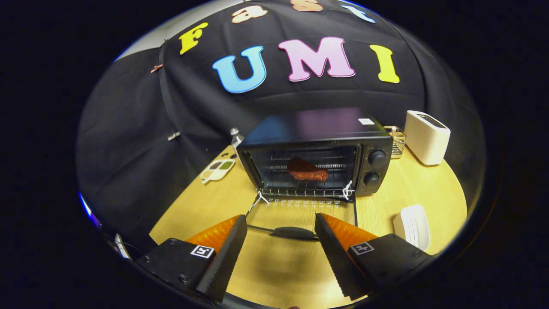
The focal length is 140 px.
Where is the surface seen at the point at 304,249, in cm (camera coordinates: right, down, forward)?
(5.5, 21.6, 23.4)

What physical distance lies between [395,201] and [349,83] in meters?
0.644

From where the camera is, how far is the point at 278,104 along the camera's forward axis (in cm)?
71.5

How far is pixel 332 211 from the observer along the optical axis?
0.298m

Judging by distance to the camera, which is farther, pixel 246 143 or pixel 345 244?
pixel 246 143

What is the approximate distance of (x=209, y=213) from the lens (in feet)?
1.295

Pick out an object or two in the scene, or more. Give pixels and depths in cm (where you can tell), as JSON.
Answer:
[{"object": "round wooden table", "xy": [274, 266]}, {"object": "door handle", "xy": [295, 232], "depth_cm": 27.2}]

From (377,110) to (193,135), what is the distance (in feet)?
4.025

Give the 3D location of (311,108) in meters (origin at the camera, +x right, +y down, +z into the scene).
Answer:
(0.173, -0.317, 0.688)

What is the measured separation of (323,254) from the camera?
21.1cm

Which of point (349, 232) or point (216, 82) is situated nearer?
point (349, 232)

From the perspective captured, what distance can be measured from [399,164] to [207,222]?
67.4 centimetres

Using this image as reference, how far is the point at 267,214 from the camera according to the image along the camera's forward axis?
0.345 meters

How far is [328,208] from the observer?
1.012 ft

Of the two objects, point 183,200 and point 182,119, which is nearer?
point 183,200

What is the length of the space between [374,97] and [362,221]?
702mm

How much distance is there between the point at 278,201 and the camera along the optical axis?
0.375 m

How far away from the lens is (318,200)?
341 millimetres
